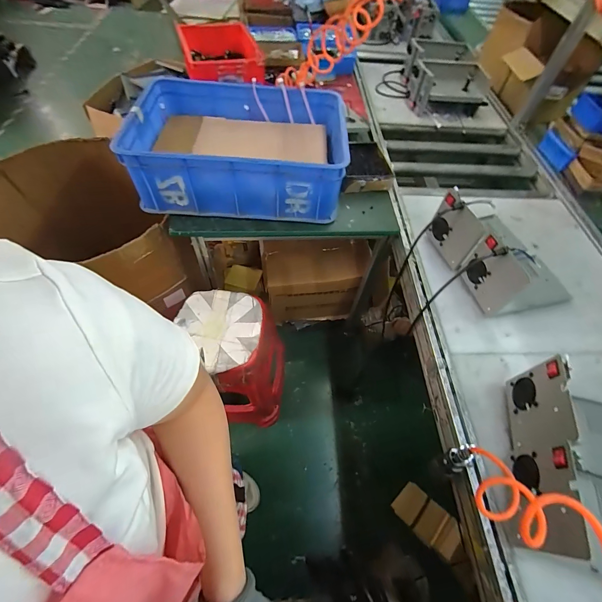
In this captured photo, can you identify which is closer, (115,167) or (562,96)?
(115,167)

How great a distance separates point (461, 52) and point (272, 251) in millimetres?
1292

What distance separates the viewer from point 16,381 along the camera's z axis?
0.131m

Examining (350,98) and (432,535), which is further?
(350,98)

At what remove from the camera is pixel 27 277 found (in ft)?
0.478

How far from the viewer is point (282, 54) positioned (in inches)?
60.58

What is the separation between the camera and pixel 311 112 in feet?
3.414

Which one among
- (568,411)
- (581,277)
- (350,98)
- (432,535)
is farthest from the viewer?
(350,98)

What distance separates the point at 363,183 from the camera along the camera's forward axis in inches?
39.84

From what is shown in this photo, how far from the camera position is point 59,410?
0.471 ft

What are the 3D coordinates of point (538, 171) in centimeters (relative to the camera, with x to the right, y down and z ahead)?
(93.2, -50.7, 121.0)

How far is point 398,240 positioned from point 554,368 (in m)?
0.529

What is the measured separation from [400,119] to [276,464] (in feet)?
5.171

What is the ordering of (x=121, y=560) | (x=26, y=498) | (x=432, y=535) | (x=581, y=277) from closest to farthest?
(x=26, y=498) → (x=121, y=560) → (x=581, y=277) → (x=432, y=535)

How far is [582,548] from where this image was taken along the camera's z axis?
0.427m

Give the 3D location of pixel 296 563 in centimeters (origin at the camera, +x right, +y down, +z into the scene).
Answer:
(-1.8, 93.1, 109.4)

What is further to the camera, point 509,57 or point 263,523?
point 509,57

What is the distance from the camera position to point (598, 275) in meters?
0.918

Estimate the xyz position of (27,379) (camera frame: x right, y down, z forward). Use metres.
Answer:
(-0.119, 0.034, 0.134)

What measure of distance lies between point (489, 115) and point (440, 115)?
236 millimetres

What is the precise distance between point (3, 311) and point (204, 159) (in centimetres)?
73.7

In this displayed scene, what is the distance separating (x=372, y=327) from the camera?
1531 mm

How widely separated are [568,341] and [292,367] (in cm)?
103.4
